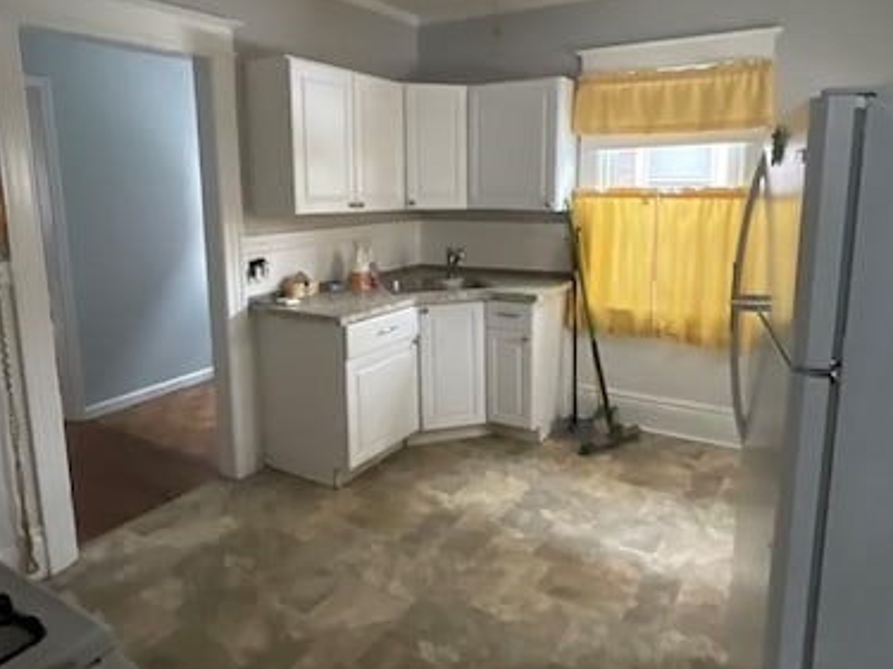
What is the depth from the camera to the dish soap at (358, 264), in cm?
364.7
